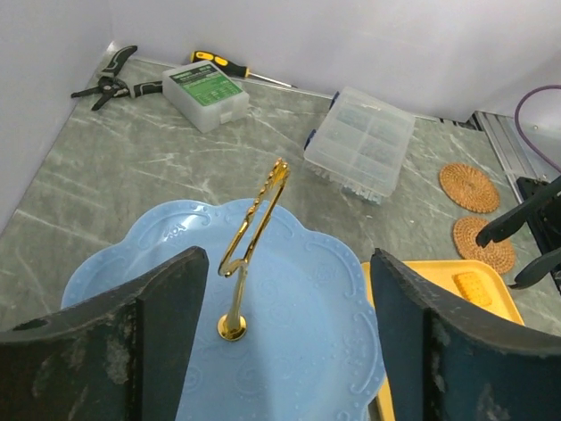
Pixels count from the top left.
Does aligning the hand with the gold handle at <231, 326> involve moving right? No
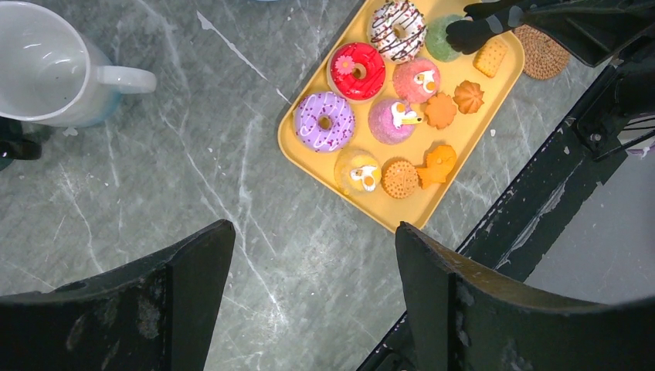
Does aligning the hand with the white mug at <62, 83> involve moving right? No
